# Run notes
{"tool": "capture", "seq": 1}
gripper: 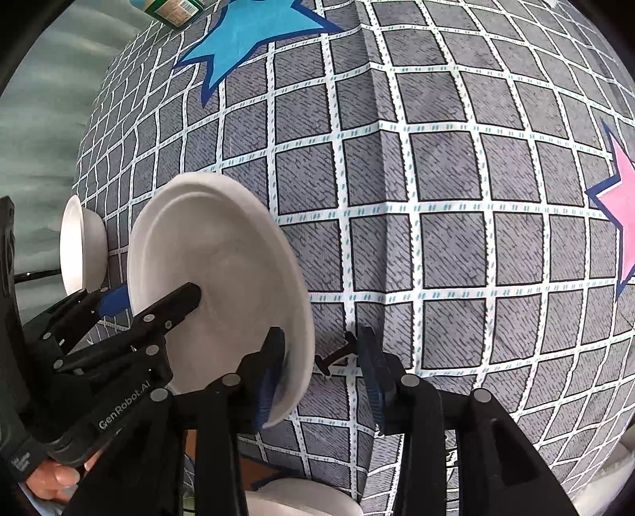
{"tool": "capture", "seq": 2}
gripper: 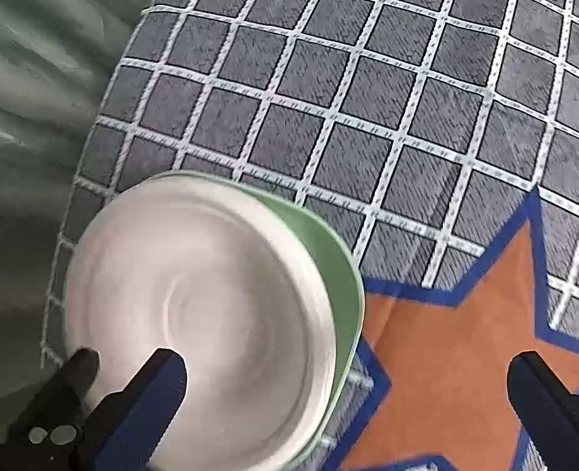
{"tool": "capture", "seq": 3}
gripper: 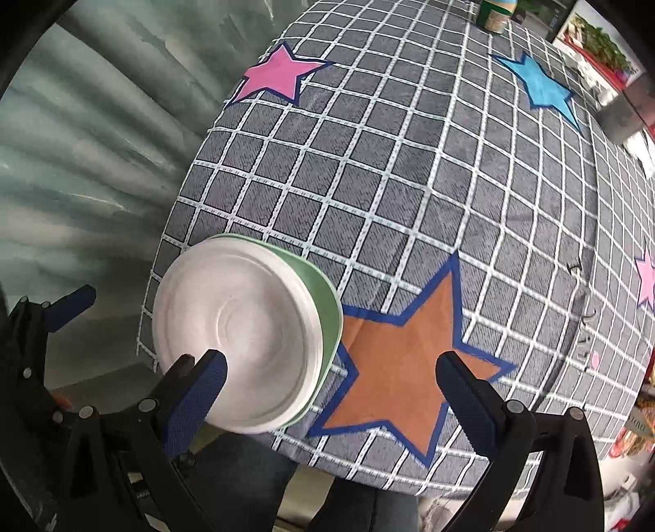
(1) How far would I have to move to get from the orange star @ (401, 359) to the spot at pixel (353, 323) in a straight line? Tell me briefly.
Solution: Around 2.2in, point to point.
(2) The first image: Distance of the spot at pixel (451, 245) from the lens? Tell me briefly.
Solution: 4.5in from the camera.
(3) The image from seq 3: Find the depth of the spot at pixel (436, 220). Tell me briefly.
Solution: I'd say 8.1in.
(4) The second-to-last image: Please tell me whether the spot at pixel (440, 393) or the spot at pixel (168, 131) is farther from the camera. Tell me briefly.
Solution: The spot at pixel (168, 131) is farther.
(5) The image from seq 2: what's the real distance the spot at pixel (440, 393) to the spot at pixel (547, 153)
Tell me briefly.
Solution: My estimate is 6.0in.
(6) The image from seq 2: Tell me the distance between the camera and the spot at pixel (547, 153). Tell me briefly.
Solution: 7.2in or so.
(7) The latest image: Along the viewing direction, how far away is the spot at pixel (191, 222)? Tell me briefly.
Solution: Roughly 10.0in.
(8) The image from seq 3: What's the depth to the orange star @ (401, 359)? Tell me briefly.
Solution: Approximately 8.2in.
